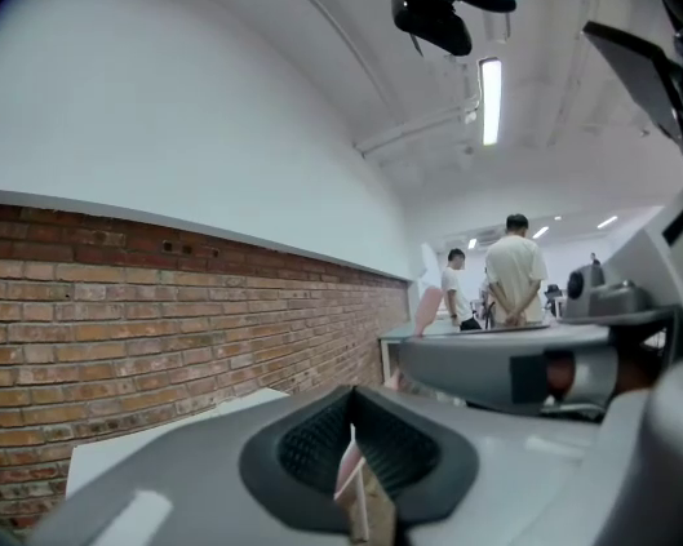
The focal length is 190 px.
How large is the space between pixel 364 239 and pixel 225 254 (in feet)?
3.742

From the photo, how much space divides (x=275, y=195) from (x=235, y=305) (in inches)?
21.06

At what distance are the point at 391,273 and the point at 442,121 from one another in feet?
5.401

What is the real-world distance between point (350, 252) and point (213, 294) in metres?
0.936

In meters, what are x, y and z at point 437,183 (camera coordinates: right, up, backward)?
(1.624, 1.555, -3.028)

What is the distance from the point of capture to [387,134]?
5.823 ft

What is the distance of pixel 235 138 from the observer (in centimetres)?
71.1

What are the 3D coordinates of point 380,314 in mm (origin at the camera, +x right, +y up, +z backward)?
(406, -430, -1978)

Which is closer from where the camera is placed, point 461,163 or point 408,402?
point 408,402

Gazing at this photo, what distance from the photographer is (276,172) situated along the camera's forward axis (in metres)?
0.906

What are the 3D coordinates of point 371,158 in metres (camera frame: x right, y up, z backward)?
(0.341, 1.355, -2.123)

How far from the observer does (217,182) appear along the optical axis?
2.077 ft

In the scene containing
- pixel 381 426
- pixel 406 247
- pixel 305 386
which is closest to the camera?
pixel 381 426

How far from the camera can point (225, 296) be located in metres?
0.725

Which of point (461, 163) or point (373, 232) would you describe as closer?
point (373, 232)

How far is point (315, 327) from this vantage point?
1139mm

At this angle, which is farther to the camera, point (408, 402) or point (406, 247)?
point (406, 247)

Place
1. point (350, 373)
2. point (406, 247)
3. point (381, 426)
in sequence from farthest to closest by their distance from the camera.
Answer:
point (406, 247), point (350, 373), point (381, 426)

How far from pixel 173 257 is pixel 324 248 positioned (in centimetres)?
75.5

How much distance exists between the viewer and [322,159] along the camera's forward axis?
1300mm

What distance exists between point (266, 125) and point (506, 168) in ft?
11.742

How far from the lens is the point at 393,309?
233.9 centimetres

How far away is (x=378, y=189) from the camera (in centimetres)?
228.8
